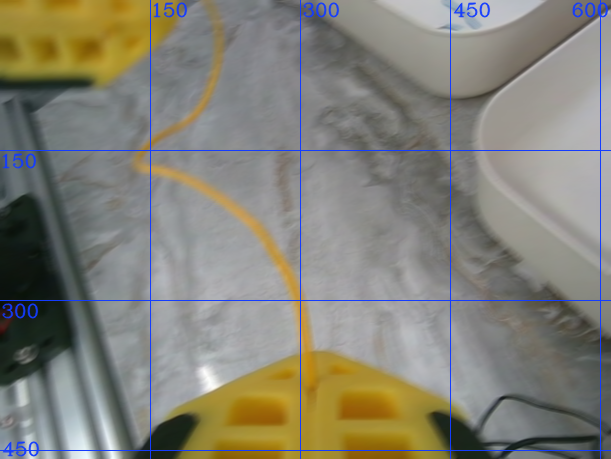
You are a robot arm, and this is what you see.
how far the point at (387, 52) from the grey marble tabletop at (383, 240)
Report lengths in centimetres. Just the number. 17.5
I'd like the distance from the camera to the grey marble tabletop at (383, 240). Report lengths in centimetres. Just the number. 28.5
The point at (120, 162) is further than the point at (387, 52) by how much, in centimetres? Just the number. 6.9
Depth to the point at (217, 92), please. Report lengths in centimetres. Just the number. 41.4
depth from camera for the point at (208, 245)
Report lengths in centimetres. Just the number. 32.6
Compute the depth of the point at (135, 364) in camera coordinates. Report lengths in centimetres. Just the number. 29.5
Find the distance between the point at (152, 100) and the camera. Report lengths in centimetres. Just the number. 43.8
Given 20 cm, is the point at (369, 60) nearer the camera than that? no
